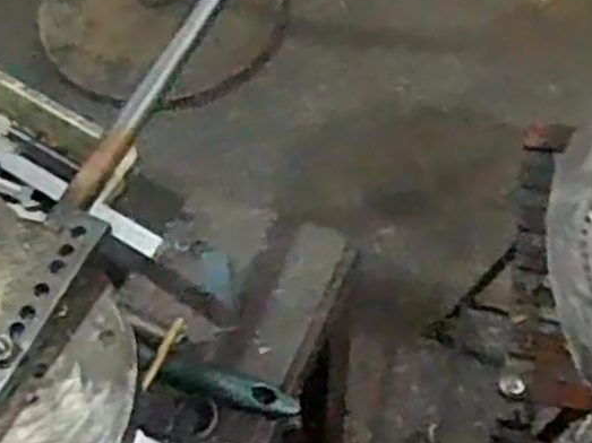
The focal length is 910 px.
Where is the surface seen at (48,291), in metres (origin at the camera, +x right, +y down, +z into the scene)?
(-0.123, 0.035, 0.444)

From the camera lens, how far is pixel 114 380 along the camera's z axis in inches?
17.27

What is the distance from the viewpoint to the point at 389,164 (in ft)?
4.68

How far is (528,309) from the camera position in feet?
2.21

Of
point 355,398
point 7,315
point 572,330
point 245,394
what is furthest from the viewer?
point 355,398

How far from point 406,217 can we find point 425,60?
403 mm

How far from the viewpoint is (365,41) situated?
1.66 meters

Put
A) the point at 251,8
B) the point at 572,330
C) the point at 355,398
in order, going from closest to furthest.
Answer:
the point at 572,330
the point at 355,398
the point at 251,8

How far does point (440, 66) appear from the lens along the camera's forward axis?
1660 millimetres

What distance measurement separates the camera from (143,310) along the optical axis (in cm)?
58.8

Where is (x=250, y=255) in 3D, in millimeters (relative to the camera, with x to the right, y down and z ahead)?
(-31, 23, 617)

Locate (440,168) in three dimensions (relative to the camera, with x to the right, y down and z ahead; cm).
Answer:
(22.8, -8.3, 145.2)

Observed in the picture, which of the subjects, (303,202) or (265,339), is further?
(303,202)

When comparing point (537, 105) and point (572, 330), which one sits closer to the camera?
point (572, 330)

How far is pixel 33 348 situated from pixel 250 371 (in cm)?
17.9

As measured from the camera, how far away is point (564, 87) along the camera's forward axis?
5.312ft

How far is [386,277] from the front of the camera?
4.418ft

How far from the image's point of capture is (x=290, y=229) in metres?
0.63

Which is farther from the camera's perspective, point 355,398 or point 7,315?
point 355,398

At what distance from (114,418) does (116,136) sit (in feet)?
0.55

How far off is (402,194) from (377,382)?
0.974ft

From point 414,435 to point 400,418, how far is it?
3.0 cm

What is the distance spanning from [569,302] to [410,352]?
68.6 cm
